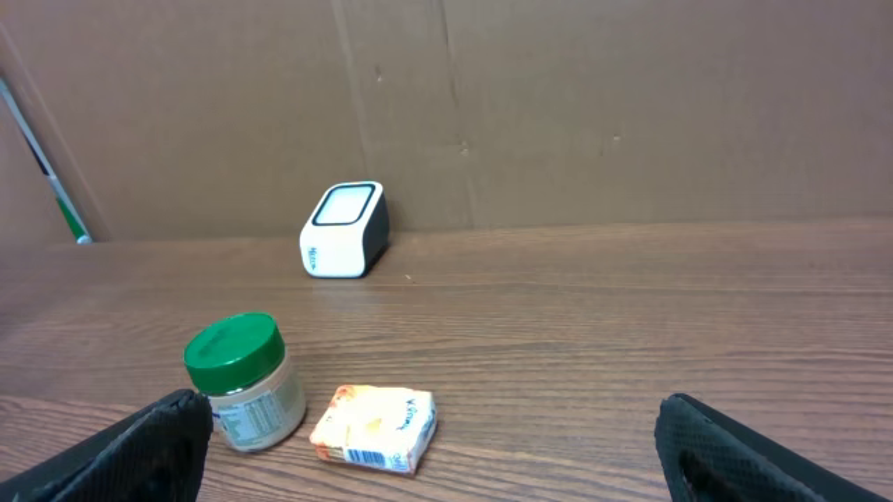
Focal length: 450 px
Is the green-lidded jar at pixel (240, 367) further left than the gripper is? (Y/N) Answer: Y
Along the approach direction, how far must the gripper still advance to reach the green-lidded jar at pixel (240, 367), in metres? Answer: 0.172 metres.
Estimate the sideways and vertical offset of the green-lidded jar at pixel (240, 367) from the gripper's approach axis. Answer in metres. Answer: Left by 0.138 metres / down by 0.129 metres.
